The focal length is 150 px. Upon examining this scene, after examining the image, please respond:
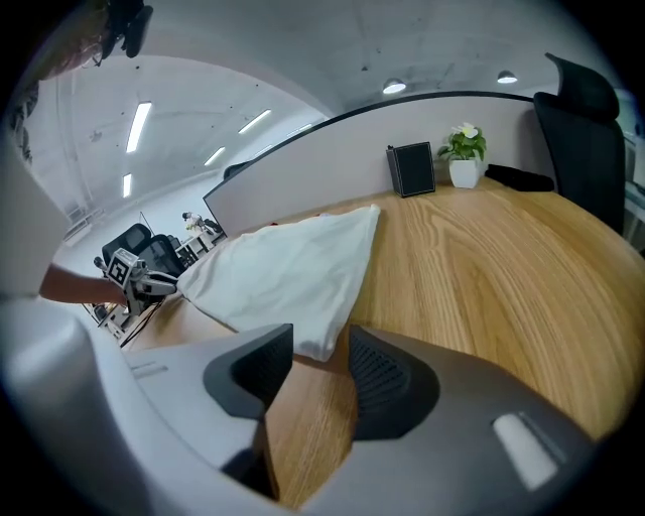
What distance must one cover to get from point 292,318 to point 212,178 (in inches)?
285.76

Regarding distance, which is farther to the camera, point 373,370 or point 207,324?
point 207,324

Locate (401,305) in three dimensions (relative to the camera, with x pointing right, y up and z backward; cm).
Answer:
(7.0, -4.7, -12.1)

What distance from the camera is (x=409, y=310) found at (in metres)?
0.11

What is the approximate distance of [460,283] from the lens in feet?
0.36

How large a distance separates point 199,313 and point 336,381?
24.9 centimetres

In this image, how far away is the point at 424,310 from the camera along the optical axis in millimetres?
107

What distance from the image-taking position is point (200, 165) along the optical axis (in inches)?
174.16

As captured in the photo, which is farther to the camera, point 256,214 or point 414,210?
point 256,214

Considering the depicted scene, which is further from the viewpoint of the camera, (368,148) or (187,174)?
(187,174)

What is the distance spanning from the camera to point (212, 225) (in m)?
4.98

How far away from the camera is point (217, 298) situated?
0.696 ft

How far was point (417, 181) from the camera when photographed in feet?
0.98

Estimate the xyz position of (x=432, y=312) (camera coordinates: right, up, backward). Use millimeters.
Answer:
(90, -49, -103)

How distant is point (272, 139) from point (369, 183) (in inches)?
215.06

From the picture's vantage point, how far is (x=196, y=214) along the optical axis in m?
4.22

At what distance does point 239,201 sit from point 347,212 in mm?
492

